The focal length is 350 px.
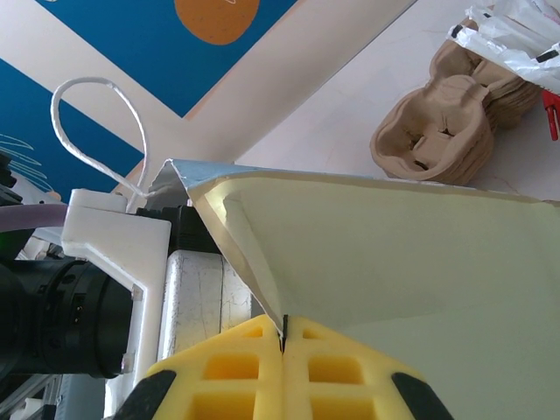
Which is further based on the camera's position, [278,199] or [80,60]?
[80,60]

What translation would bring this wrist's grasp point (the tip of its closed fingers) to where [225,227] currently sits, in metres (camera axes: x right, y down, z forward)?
(-0.016, -0.029, 0.003)

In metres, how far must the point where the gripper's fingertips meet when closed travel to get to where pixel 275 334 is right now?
0.02

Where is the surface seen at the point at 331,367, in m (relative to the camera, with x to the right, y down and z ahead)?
(0.011, 0.033, 0.072)

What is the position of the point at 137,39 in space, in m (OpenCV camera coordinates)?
(-0.258, -0.313, 0.627)

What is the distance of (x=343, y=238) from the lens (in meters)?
0.13

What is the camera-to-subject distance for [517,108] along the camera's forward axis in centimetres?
35.2

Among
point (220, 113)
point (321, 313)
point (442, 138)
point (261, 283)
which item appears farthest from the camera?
point (220, 113)

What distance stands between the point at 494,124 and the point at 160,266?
1.290ft

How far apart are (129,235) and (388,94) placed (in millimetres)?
548

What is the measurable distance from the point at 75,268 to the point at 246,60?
63.5 centimetres

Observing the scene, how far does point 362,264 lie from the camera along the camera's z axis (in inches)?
5.04

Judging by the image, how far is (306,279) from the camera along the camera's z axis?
0.11 m

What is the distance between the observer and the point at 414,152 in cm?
40.3

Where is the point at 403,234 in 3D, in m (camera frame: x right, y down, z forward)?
(0.053, 0.010, 0.146)

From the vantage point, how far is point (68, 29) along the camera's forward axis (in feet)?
1.94

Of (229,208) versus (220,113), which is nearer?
(229,208)

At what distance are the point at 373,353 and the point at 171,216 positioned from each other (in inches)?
2.59

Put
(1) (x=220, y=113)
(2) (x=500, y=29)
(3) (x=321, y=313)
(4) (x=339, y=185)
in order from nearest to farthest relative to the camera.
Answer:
(3) (x=321, y=313) < (4) (x=339, y=185) < (2) (x=500, y=29) < (1) (x=220, y=113)

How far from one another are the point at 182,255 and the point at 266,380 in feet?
0.15

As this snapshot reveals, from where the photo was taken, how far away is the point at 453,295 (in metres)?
0.15

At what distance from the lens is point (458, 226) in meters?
0.17

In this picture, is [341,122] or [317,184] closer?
[317,184]

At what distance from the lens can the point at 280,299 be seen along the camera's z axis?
0.10 metres

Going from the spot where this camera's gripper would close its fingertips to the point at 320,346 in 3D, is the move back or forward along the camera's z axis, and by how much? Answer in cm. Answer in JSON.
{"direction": "back", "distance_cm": 2.1}

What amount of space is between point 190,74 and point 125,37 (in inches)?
5.13

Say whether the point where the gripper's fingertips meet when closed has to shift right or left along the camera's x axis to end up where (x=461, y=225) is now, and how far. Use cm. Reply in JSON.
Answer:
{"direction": "right", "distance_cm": 9.0}
